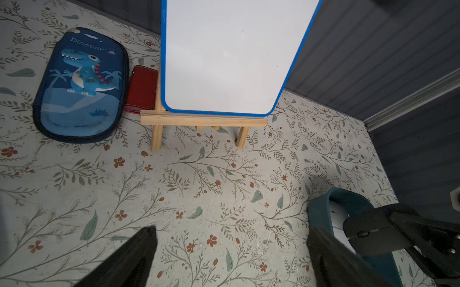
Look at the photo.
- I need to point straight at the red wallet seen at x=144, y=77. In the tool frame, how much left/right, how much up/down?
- Move 176 millimetres left and 52 millimetres up.
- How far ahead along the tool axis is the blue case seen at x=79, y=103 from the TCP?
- Estimated 187 millimetres.
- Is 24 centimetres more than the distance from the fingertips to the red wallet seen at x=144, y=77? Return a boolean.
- False
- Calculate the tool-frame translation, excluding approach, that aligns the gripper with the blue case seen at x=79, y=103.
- It's 234 millimetres left and 27 millimetres up in the gripper's frame.
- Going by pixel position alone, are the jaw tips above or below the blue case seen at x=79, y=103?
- In the picture, the jaw tips are below the blue case seen at x=79, y=103.
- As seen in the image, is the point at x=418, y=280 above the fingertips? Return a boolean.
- False.
